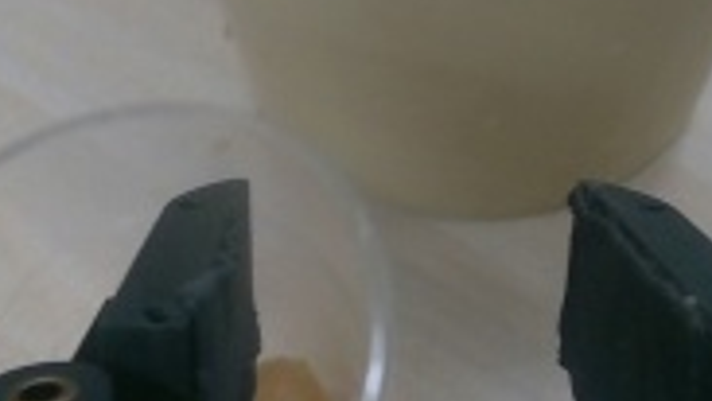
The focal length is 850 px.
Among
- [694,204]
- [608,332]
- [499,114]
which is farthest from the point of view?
[694,204]

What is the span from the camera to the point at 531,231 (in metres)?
0.218

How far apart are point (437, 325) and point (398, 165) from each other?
40 mm

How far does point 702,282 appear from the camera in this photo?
7.8 cm

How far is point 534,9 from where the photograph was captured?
160 millimetres

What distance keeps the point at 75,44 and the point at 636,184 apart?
0.175 meters

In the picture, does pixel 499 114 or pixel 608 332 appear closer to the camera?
pixel 608 332

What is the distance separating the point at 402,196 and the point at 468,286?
2.8 centimetres

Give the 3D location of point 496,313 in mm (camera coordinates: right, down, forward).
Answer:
(34, 27, 206)

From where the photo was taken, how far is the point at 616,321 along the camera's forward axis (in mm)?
88

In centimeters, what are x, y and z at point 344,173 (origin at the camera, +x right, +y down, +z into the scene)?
(-0.3, -0.7, 22.2)

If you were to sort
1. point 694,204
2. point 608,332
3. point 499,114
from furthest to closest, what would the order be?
point 694,204, point 499,114, point 608,332

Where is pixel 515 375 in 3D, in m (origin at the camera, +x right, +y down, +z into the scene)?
(0.037, 0.040, 0.196)

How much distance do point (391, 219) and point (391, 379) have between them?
45mm

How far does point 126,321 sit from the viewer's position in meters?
0.072

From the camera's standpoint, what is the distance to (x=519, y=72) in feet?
0.572

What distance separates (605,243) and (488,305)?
11.8 cm

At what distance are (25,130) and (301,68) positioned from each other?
104 millimetres

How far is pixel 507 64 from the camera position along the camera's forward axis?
0.172 meters

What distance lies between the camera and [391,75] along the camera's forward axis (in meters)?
0.179

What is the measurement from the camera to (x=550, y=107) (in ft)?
0.611

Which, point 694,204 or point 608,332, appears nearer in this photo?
point 608,332
